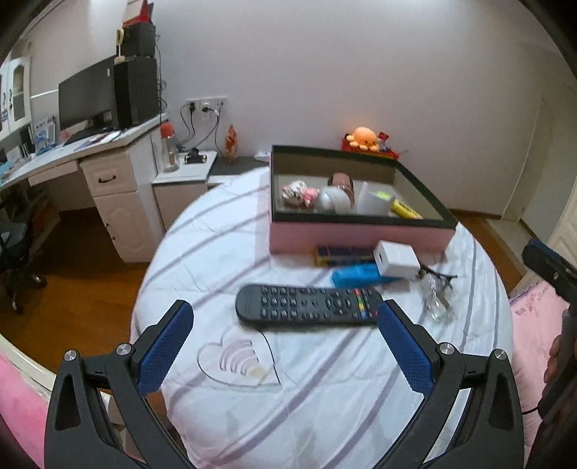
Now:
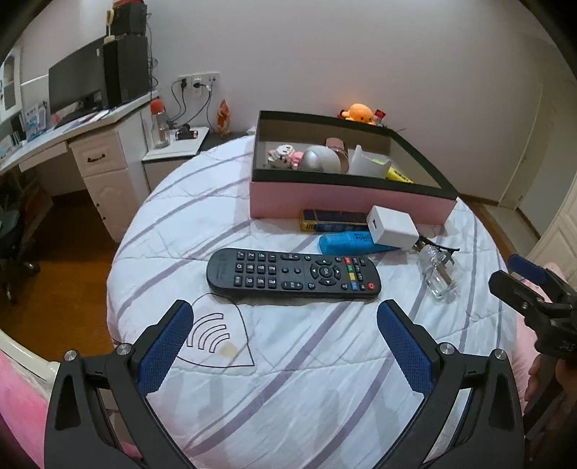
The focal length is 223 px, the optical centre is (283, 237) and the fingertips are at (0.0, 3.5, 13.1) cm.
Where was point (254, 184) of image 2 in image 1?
[273, 225]
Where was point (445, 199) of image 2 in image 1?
[445, 229]
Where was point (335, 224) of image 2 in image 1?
[346, 259]
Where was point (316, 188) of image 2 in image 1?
[329, 227]
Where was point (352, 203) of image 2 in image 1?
[361, 239]
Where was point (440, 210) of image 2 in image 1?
[441, 239]
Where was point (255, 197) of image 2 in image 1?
[273, 235]
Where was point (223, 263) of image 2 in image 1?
[250, 297]
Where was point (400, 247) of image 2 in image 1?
[404, 277]
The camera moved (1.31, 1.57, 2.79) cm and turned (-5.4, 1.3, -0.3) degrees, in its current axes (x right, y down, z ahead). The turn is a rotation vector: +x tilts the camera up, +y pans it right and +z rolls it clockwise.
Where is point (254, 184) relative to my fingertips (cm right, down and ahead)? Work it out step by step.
In image 1: (273, 225)
Lens distortion: small
With the camera's turn undone = (273, 225) rotated by (5.4, -1.3, 0.3) degrees = (268, 204)
Shift in y = 204 − 184 = 20 px
Pixels from centre = 204 − 237 = -33 px
Depth = (focal length × move down − pixels from centre × move ahead) ÷ shift = (223 × 1.57 − (-33) × 2.79) ÷ 20 = (350.11 − (-92.07)) ÷ 20 = 442.18 ÷ 20 = 22.1 cm
Right of the camera = (x − centre x) × depth ÷ focal length = (254 − 283) × 22.1 ÷ 223 = -2.9 cm
Down from the camera = (y − centre y) × depth ÷ focal length = (184 − 237) × 22.1 ÷ 223 = -5.3 cm
From the fingertips = (right, down, depth) − fingertips = (-2.9, -5.3, 22.1) − (0.0, 3.5, 13.1) = (-2.9, -8.8, 9.0) cm
Would closing now pinch that exact spot? no
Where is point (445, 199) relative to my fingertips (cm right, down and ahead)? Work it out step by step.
In image 1: (445, 229)
Lens distortion: too large to triangulate
Depth ≈ 24.0 cm
Right of the camera ≈ 22.0 cm
Down from the camera ≈ -5.1 cm
From the fingertips = (right, down, depth) − fingertips = (22.0, -5.1, 24.0) − (0.0, 3.5, 13.1) = (22.0, -8.6, 10.9) cm
Would closing now pinch that exact spot? no
